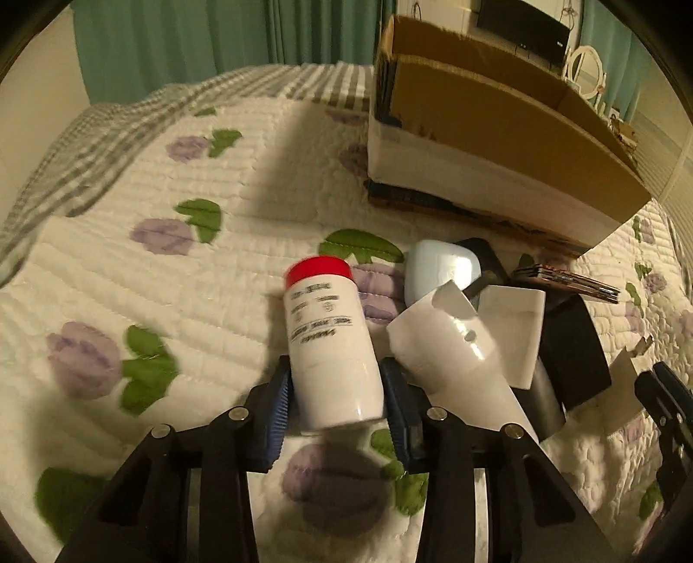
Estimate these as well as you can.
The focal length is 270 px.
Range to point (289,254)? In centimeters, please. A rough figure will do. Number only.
15
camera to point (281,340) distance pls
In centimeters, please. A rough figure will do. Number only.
12
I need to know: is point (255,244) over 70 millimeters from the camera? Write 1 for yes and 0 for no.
1
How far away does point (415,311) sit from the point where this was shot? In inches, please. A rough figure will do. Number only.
4
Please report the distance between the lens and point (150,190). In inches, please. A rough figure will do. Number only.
6
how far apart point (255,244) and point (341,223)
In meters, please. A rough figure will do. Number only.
0.06
